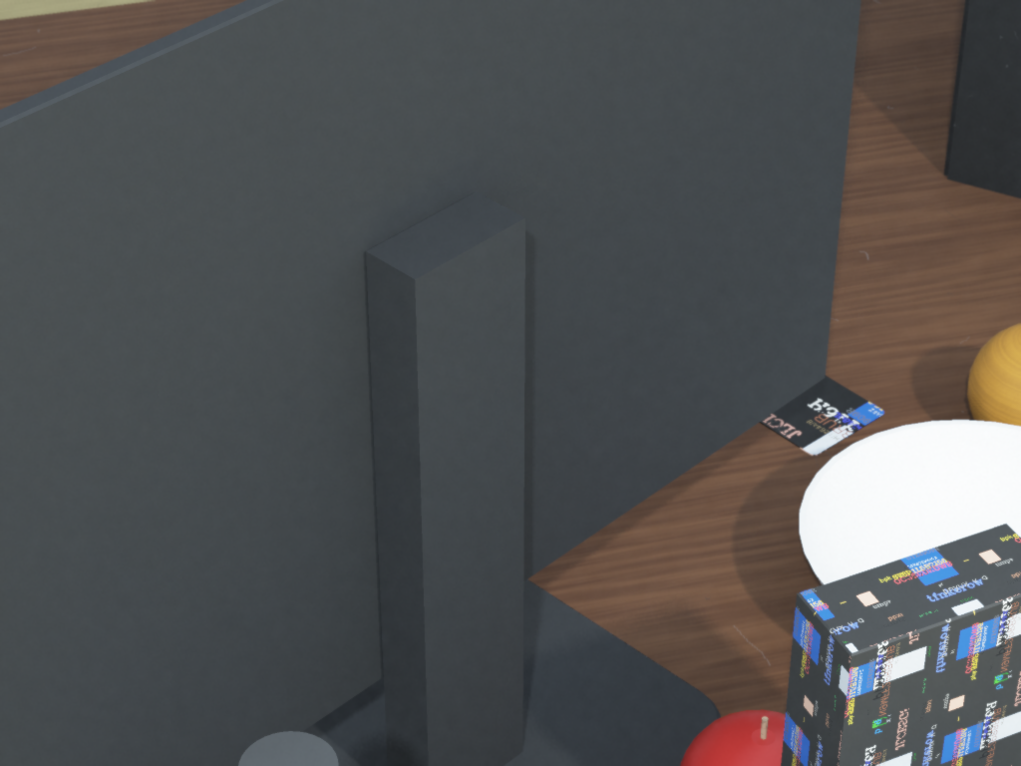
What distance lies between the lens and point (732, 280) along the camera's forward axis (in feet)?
3.488

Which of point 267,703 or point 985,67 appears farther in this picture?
point 985,67

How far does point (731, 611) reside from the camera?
1.137 meters

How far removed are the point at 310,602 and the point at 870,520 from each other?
0.332m

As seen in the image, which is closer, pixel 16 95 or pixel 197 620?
pixel 197 620

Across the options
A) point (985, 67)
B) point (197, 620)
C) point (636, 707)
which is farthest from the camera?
point (985, 67)

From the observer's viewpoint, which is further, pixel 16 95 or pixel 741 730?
pixel 16 95

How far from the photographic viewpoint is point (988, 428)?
1176 millimetres

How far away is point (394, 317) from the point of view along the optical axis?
2.881 feet

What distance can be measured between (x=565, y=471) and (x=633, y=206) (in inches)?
4.71

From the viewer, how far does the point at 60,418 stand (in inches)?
31.45

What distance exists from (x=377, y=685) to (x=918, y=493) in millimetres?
281

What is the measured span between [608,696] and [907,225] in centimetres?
43.0

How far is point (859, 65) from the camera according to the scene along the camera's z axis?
5.064ft

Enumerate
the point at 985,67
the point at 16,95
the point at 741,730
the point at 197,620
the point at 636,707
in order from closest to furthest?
the point at 197,620
the point at 741,730
the point at 636,707
the point at 985,67
the point at 16,95

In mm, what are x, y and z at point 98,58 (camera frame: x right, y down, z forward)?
(-258, -203, 1550)

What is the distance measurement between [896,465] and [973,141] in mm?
310

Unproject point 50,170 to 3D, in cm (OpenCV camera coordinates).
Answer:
(-13.9, -6.5, 74.9)

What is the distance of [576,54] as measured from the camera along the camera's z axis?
91.5cm

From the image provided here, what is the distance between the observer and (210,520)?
0.876 metres

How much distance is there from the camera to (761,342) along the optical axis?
1.104 meters

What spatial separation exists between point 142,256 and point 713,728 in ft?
1.111

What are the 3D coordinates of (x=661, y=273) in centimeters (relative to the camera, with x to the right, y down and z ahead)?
(6.2, -4.5, 102.0)
